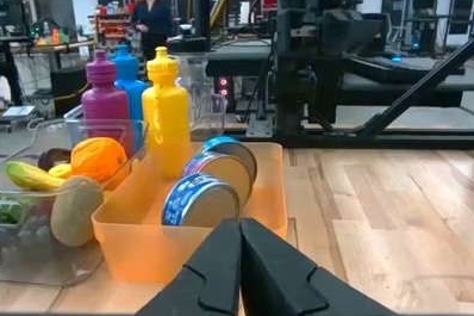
Counting sideways only, which of the fruit seen at (80,198) or the tuna can seen at (223,144) sits farther from the left side of the frame?
[a] the fruit
[b] the tuna can
Answer: b
Is this statement true or false: the fruit seen at (80,198) is not to the right of the tuna can seen at (223,144)?
[a] false
[b] true
Answer: b
